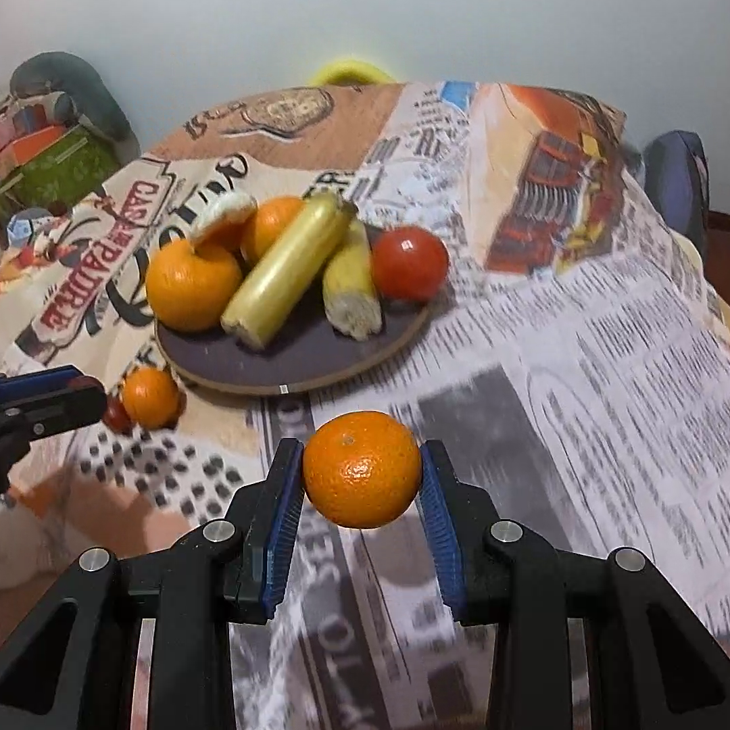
Prompt: The tomato seen at 409,259 less wide than 0.07 metres? Reply YES or NO.
Response: YES

Prompt: ok so the tomato seen at 409,259 and the smaller orange seen at 360,464, which one is further away from the camera in this shot
Answer in a sentence.
Response: Checking the tomato seen at 409,259 against the smaller orange seen at 360,464, the farther from the camera turns out to be the tomato.

Prompt: What depth does the camera see the newspaper-print cloth at? (Unit: metres) Answer in a sentence.
Response: The camera is separated from the newspaper-print cloth by 0.221 metres.

Prompt: For my lab report, what is the width of the smaller orange seen at 360,464? (Unit: metres) Answer in a sentence.
Response: The real-world width of the smaller orange seen at 360,464 is close to 0.031 metres.

